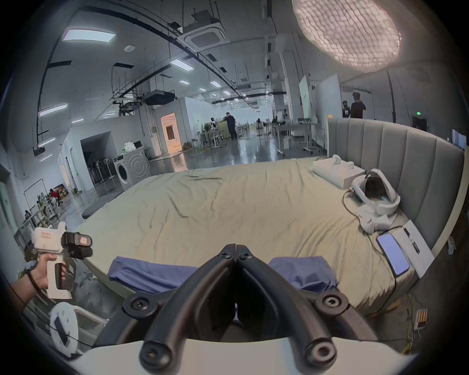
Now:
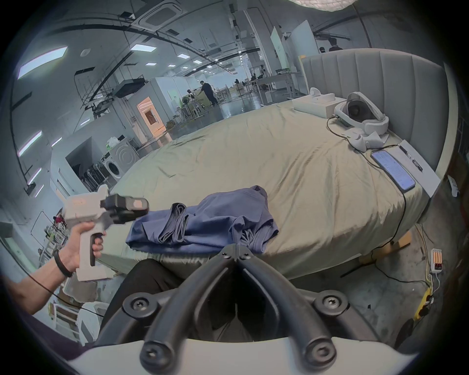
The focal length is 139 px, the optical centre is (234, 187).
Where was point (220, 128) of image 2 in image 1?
[239, 175]
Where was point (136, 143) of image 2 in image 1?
[150, 154]
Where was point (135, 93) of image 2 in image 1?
[162, 105]
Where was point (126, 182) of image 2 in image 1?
[133, 197]
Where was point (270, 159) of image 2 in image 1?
[286, 231]
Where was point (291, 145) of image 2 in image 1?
[307, 217]
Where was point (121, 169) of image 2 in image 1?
[129, 177]
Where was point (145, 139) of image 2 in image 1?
[159, 152]
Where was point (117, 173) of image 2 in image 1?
[125, 178]
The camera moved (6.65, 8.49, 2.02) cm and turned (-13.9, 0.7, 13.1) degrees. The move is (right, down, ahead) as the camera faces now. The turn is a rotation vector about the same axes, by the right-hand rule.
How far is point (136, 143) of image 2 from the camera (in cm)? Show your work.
In image 1: (150, 154)
Lens distortion: too large to triangulate
Depth ≈ 625.9 cm
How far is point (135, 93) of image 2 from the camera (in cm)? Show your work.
In image 1: (162, 105)
Lens distortion: too large to triangulate
Depth ≈ 512.6 cm
